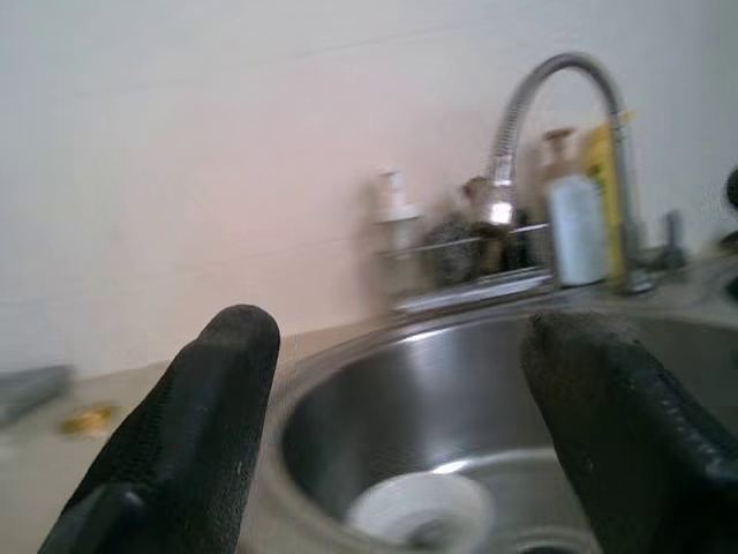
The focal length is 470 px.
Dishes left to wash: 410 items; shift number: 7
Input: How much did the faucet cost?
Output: I can't tell the faucet's price from a photo.
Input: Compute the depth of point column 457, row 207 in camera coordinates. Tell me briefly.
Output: 61.6 cm.
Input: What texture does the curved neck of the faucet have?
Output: Ribbed, like a coiled spring
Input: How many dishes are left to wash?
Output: There are 410 items left to wash.
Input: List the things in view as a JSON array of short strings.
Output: ["sink", "faucet", "white round dish", "pump bottles", "metal rack", "yellow item", "countertop", "wall", "gripper fingers"]
